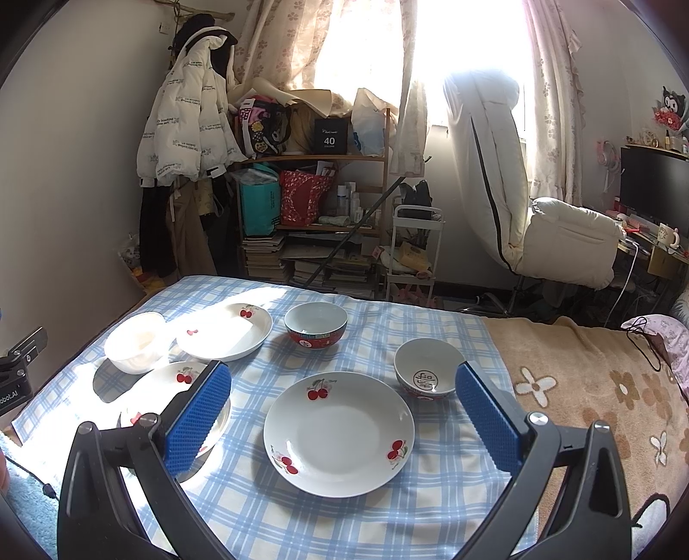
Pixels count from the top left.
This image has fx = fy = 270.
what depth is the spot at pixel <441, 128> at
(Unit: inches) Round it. Estimated at 42 inches.
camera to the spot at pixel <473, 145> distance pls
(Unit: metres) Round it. Maybe 0.67 metres.
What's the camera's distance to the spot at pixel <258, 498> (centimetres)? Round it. Its depth is about 22 centimetres.
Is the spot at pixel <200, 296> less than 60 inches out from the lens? Yes.
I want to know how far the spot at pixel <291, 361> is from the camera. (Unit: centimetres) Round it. Looks like 43 centimetres.
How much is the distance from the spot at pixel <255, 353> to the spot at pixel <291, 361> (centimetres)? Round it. roughly 7 centimetres
